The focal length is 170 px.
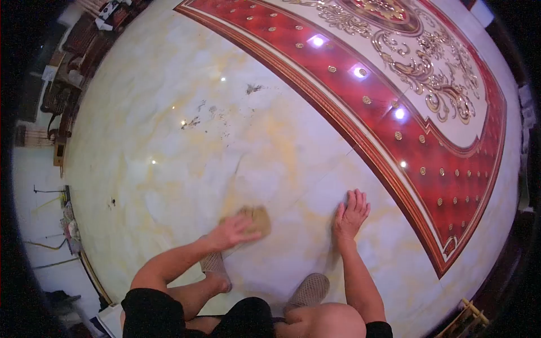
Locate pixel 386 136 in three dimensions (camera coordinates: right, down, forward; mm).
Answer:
(360, -103, 477)

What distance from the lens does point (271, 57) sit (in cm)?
53.9

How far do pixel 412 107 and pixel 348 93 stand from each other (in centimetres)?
26.4

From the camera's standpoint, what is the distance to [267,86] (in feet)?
1.779

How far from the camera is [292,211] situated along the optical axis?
20.22 inches

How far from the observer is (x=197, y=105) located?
1.942 feet

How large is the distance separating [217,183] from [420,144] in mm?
735

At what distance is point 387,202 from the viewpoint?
46.3 centimetres

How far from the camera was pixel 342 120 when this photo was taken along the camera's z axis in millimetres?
503

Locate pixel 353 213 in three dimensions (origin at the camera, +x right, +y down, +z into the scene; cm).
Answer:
(22.0, 13.0, 44.9)

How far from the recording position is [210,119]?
0.578 metres

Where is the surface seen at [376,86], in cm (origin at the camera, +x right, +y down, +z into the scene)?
(34.3, -28.2, 47.9)

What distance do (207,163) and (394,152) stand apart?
0.640m

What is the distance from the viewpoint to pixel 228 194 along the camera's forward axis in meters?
0.559

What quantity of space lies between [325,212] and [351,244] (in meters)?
0.132

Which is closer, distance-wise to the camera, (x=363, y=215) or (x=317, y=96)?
(x=363, y=215)

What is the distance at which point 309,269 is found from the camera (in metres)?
0.494

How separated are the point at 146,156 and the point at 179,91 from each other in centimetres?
33.0

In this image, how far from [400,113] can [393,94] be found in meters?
0.071
